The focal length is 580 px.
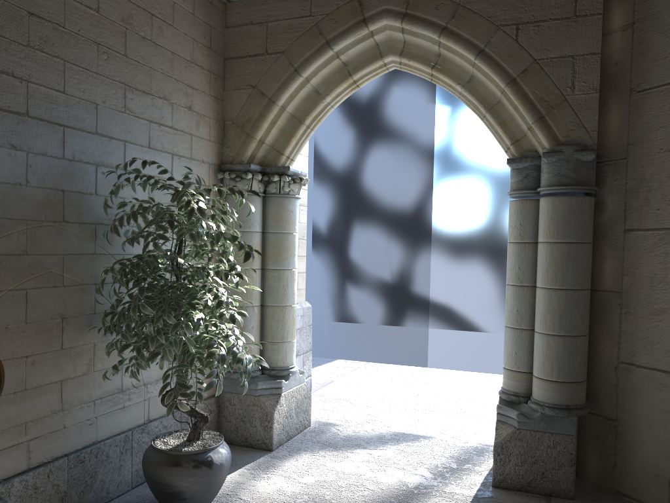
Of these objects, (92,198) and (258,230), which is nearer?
(92,198)

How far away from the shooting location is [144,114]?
2912 mm

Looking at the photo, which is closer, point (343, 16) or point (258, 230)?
point (343, 16)

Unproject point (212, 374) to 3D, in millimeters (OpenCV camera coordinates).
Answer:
(-516, 404, 2449)

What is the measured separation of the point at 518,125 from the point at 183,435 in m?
2.35

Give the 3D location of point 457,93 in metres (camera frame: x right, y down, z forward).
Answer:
(0.69, -1.04, 3.26)

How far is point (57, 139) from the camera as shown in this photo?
242 centimetres

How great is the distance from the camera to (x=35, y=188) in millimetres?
2325

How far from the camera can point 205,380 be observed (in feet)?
11.5

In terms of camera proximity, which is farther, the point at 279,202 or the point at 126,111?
the point at 279,202

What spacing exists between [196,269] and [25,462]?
1.03 m

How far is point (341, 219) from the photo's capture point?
17.4 feet

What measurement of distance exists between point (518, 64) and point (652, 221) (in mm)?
1020

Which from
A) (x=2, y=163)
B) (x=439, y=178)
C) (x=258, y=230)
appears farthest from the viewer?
(x=439, y=178)

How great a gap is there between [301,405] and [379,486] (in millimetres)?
999

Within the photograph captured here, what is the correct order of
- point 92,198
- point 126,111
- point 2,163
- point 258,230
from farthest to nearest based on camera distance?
point 258,230 > point 126,111 > point 92,198 > point 2,163

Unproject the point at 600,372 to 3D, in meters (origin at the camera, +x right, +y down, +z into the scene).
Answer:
(1.40, 0.50, 3.07)

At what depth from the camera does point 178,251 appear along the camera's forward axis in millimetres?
2628

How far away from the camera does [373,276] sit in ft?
17.1

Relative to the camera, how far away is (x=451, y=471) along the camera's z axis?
3.24 m

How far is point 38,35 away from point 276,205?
5.35 ft

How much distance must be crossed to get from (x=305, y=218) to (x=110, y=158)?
2.24m

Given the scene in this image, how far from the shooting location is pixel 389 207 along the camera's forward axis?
5.15 meters
